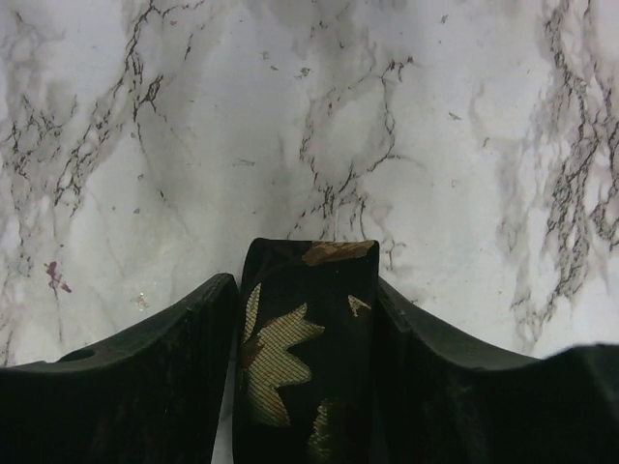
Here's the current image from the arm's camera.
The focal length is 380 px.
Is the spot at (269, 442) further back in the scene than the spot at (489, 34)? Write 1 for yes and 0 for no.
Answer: 0
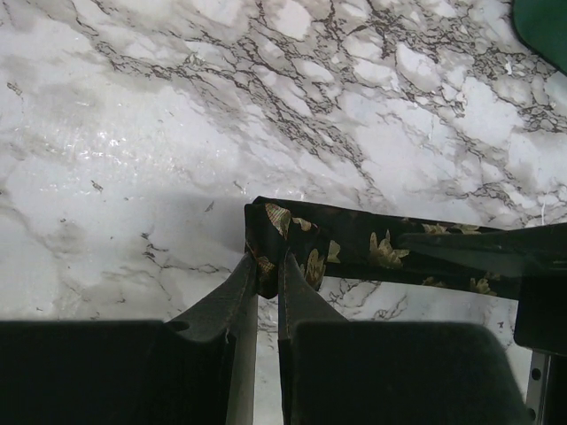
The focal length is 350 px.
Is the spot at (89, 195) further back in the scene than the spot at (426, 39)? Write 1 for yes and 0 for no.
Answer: 0
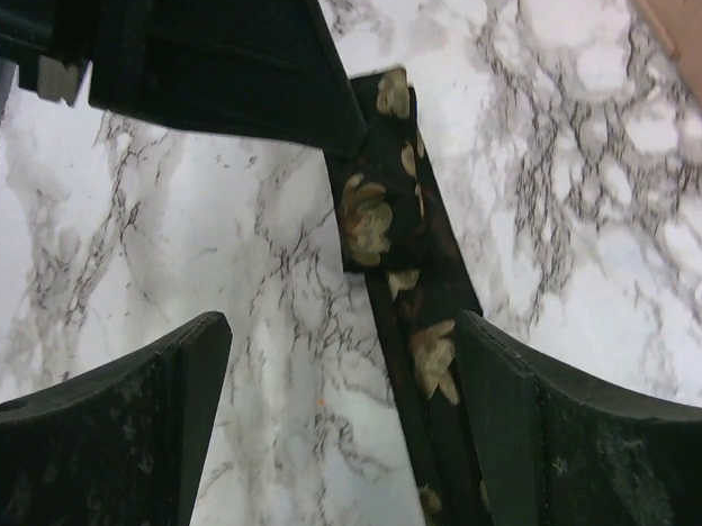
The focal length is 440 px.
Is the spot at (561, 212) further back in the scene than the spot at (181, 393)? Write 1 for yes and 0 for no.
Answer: 1
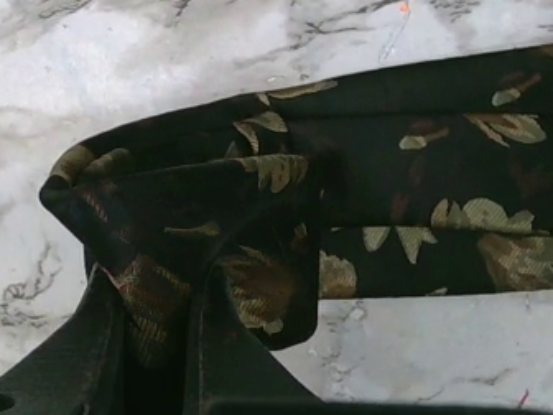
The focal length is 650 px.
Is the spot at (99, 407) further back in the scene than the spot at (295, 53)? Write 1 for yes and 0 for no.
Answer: 0
